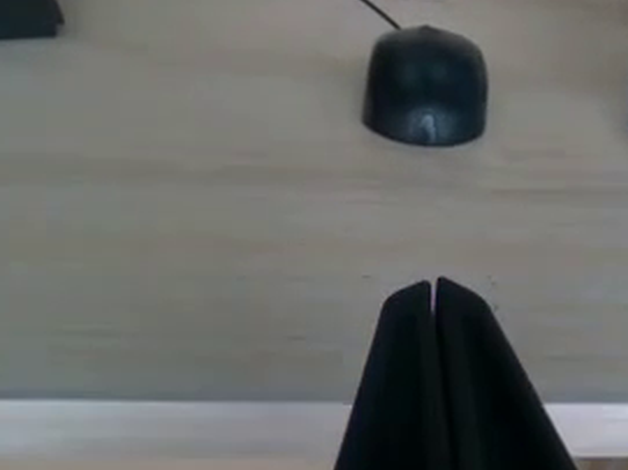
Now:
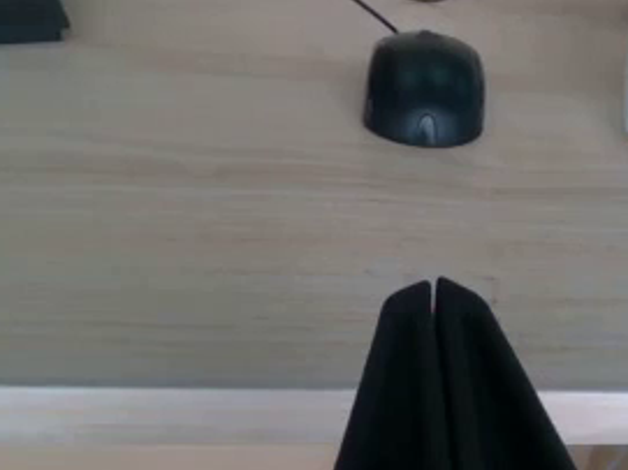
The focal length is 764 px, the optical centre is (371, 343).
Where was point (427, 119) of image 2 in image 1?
[428, 117]
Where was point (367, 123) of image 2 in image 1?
[367, 122]
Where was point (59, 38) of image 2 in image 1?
[53, 33]
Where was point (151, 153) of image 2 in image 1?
[145, 153]
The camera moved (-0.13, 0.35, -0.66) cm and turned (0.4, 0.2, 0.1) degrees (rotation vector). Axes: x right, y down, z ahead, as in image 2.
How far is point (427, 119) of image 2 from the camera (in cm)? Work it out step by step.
Same point in image 1: (428, 117)
Lens distortion: small
Corrected for the turn = (428, 117) rotated by (-0.4, -0.2, -0.1) degrees = (425, 123)
Disparity in y = 123 - 119 = 4 px, too small to triangulate
Depth ≈ 31.9 cm
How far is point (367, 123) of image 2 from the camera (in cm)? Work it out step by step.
Same point in image 1: (367, 122)
Lens distortion: small
Corrected for the turn = (367, 122) rotated by (-0.4, -0.2, -0.1) degrees = (364, 128)
Disparity in y = 128 - 123 = 5 px, too small to triangulate
Depth ≈ 33.2 cm
